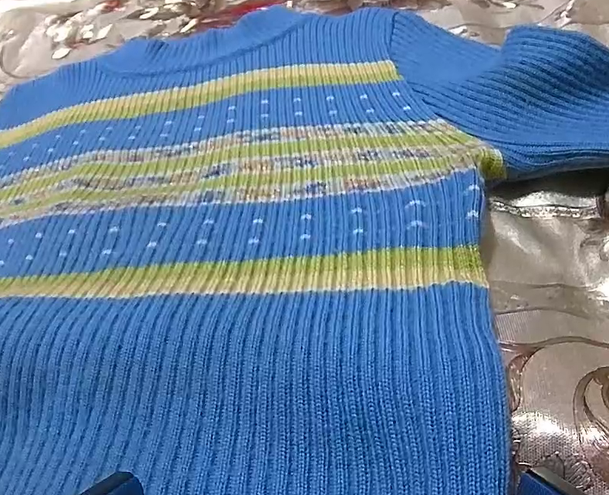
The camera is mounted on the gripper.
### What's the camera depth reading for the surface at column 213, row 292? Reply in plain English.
The range from the camera to the surface at column 213, row 292 is 8.1 inches.

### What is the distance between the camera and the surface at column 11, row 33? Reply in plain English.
The camera sees the surface at column 11, row 33 at a depth of 21.9 inches.

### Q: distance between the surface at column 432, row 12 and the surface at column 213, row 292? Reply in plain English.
The vector from the surface at column 432, row 12 to the surface at column 213, row 292 has a length of 11.2 inches.

